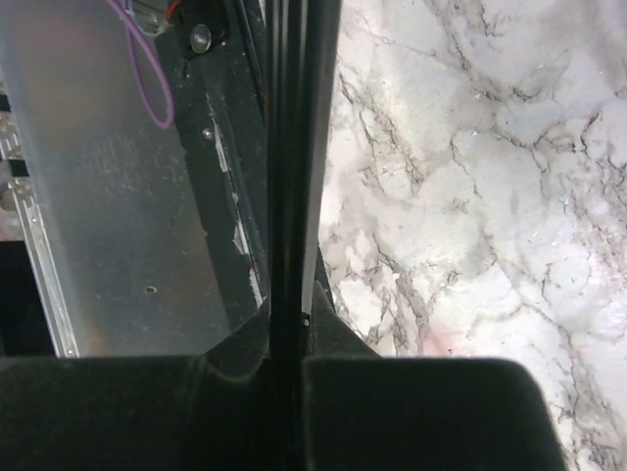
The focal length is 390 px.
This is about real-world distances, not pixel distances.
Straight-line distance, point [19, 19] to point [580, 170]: 80.5 centimetres.
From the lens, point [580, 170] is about 27.6 centimetres away.
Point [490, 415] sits 3.0 centimetres from the camera.
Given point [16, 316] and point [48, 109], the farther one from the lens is point [16, 316].
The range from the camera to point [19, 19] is 61.1 centimetres.
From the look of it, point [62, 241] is 64.7 centimetres from the camera.
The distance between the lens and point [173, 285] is 51.7 centimetres.
